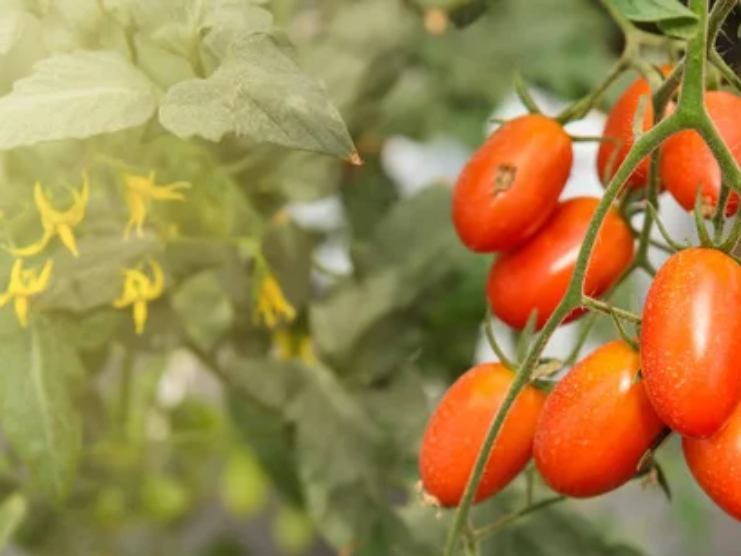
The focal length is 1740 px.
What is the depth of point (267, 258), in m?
0.467
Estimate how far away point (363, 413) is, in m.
0.499
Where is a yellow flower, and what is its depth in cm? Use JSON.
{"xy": [57, 220], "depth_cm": 40.4}
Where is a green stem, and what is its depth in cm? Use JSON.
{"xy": [535, 354], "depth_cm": 35.8}
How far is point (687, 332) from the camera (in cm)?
34.1
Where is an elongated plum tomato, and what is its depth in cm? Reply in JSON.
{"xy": [698, 339], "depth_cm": 34.0}
